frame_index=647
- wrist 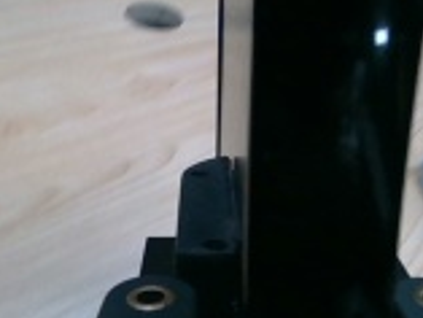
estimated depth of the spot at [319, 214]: 0.060 m
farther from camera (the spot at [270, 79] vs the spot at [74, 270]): The spot at [74, 270]
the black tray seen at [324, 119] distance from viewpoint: 0.058 m
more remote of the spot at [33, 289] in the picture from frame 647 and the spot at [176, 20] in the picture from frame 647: The spot at [176, 20] in the picture from frame 647
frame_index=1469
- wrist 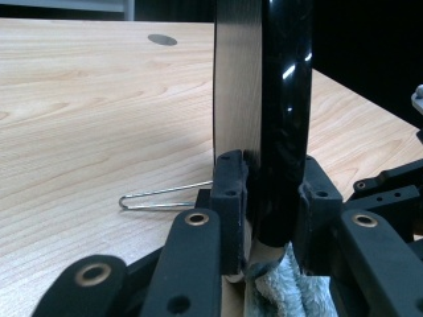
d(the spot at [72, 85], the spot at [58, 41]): 0.120 m
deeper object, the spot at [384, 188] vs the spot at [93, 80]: The spot at [93, 80]
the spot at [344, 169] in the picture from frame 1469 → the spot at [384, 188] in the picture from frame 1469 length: 0.153 m
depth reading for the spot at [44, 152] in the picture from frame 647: 0.340 m
